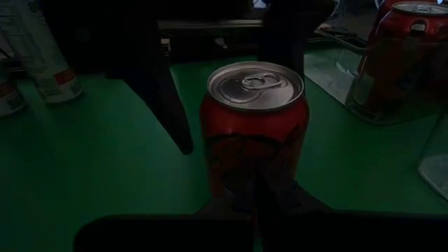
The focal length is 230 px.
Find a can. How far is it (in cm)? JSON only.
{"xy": [254, 107], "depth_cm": 11.2}
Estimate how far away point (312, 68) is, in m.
0.421
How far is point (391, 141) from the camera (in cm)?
26.6
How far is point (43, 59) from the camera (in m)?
0.305
